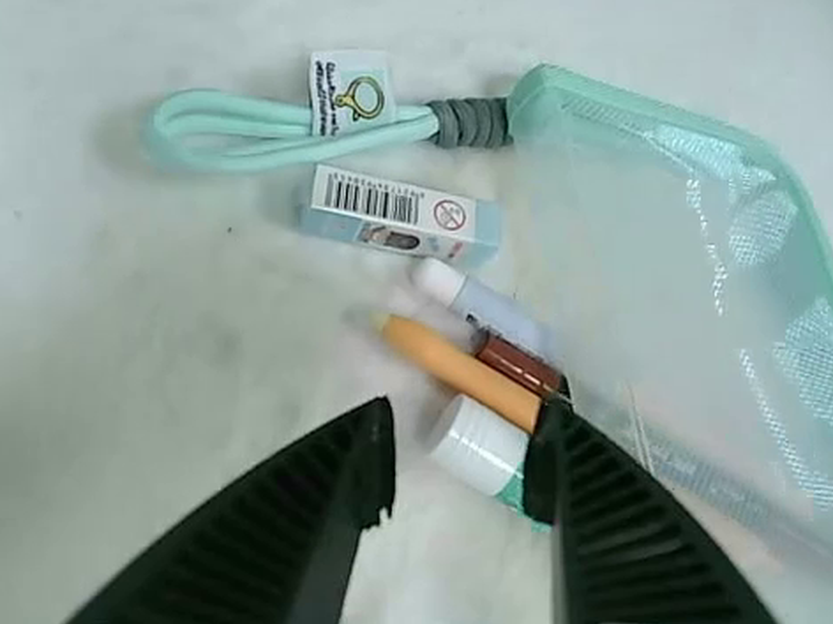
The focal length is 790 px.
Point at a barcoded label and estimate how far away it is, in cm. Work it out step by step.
Pixel: (397, 214)
Edge pixels: (303, 196), (496, 240)
Size in pixels = √((496 − 303)² + (240 − 196)²) = 198 px
Physical size ≈ 5.7 cm
Distance from the camera = focal length × physical size / size in pixels = 790 × 5.7 / 198 = 22.7 cm
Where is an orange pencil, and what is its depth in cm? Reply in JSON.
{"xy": [445, 362], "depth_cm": 21.8}
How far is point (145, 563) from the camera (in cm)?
9.4
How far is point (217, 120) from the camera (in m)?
0.227
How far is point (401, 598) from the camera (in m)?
0.204
